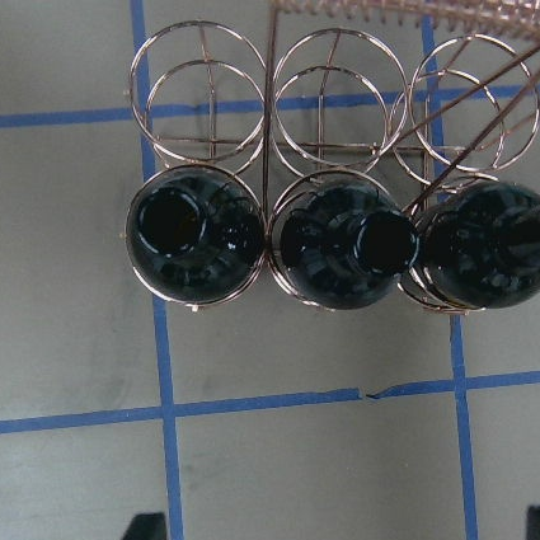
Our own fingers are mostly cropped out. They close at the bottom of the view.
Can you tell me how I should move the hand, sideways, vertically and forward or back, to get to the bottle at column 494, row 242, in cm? Your fingertips get to the bottle at column 494, row 242 if you move the hand 8.8 centimetres right, 7.8 centimetres up and 14.8 centimetres forward.
